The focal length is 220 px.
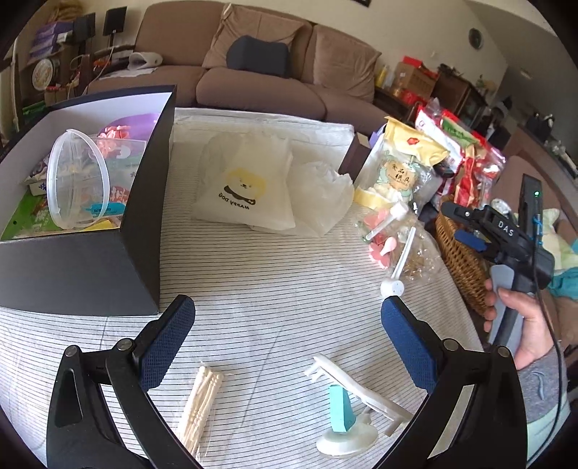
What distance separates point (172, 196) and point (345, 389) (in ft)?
0.967

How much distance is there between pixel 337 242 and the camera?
300 millimetres

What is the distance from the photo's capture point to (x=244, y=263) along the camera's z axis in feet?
0.779

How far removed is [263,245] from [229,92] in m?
0.870

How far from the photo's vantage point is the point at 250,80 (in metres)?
0.867

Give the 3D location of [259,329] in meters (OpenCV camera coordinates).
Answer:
(-0.025, 0.091, 0.194)

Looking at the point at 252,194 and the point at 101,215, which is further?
the point at 252,194

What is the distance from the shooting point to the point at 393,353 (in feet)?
0.675

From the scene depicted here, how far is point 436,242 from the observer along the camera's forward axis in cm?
36.0

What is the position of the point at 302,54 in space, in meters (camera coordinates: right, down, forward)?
(0.106, -1.218, 1.170)

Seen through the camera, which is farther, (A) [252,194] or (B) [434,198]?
(B) [434,198]

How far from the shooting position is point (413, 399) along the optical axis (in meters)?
0.168

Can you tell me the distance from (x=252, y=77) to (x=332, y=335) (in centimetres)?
113.6

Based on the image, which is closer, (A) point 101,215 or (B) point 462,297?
(A) point 101,215

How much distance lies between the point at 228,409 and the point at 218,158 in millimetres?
302

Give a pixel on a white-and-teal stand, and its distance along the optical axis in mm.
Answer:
(345, 408), 127 mm

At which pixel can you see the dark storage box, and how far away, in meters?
[145,202], 0.144 meters

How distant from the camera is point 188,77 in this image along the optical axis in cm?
78.8

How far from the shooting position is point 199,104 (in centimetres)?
81.3
